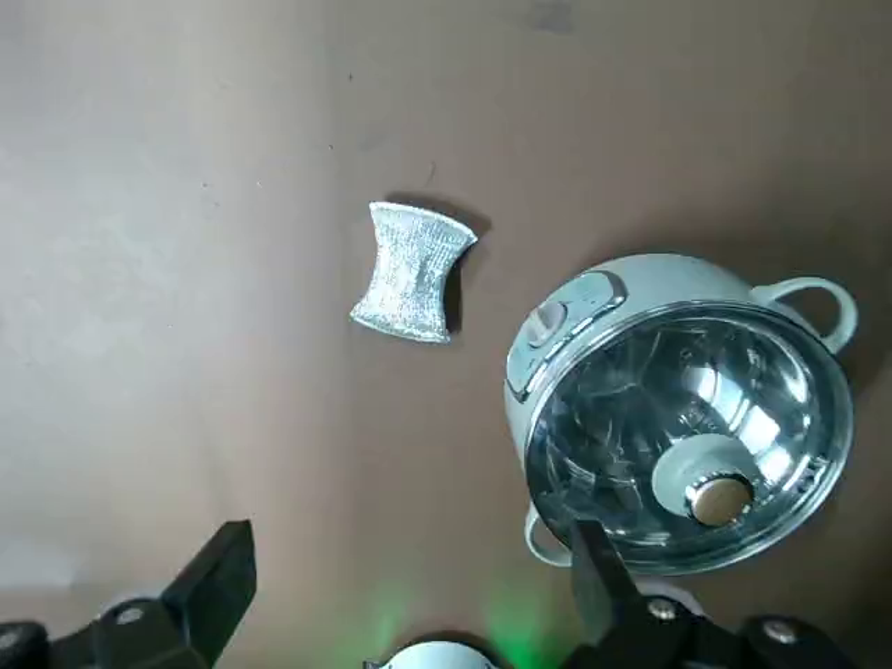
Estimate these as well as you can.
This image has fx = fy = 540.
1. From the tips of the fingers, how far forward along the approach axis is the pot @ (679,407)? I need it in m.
The pot @ (679,407) is 0.331 m ahead.
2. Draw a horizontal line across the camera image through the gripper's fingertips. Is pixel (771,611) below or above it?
Pixel (771,611) appears below the gripper's fingertips in the camera image.
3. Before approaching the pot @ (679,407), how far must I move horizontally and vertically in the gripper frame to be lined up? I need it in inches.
Move the gripper 8.6 in right and 1.9 in down.
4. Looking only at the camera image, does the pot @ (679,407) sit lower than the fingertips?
No.
